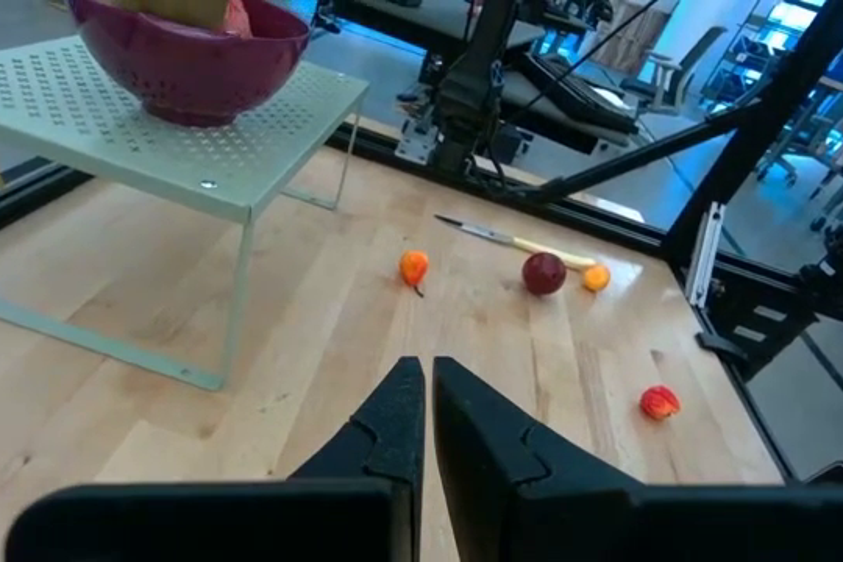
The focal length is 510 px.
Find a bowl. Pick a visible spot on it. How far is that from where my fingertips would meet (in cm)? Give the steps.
Where the fingertips would meet: at (423, 374), depth ~ 11.0 cm
Bowl: at (202, 75), depth ~ 28.8 cm
Ahead = object depth - fingertip depth = 28.8 - 11.0 = 17.8 cm
Right of the fingertips ~ -11.0 cm
Down from the fingertips ~ -14.0 cm
Distance = sqrt(ahead**2 + right**2 + down**2) = sqrt(17.8**2 + (-11.0)**2 + (-14.0)**2) = 25.2 cm
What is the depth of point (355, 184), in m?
0.683
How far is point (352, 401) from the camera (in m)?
0.389
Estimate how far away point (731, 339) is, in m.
0.787
